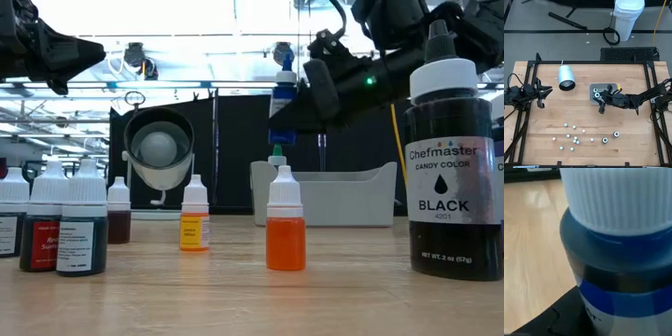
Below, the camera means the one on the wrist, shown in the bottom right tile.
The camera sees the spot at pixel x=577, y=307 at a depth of 76 mm.
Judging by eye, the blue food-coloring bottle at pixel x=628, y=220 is 48 mm from the camera.
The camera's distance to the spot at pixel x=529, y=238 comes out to 361 mm.
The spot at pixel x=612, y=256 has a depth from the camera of 54 mm.
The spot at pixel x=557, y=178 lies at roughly 528 mm from the camera.
